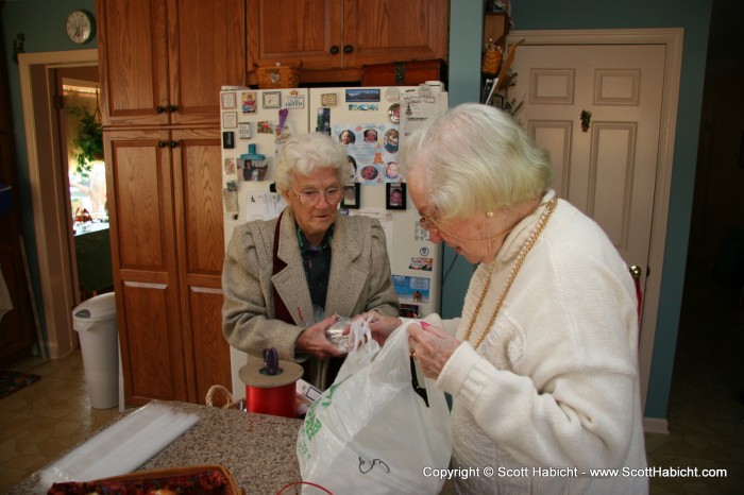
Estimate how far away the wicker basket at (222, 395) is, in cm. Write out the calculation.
Opposite edges: (204, 397), (243, 403)
Real size: about 19.6 cm
Apparent size = sqrt((243 - 204)^2 + (403 - 397)^2) = 39 px
Focal length: about 500 px
Depth = focal length * real size / apparent size = 500 * 19.6 / 39 = 251.3 cm
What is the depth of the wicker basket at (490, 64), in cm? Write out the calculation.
Opposite edges: (492, 49), (492, 75)
Real size: about 11.9 cm
Apparent size = 75 - 49 = 26 px
Depth = focal length * real size / apparent size = 500 * 11.9 / 26 = 228.8 cm
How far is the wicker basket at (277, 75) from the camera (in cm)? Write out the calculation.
Opposite edges: (255, 74), (299, 73)
Real size: about 20.7 cm
Apparent size = sqrt((299 - 255)^2 + (74 - 73)^2) = 44 px
Depth = focal length * real size / apparent size = 500 * 20.7 / 44 = 235.2 cm
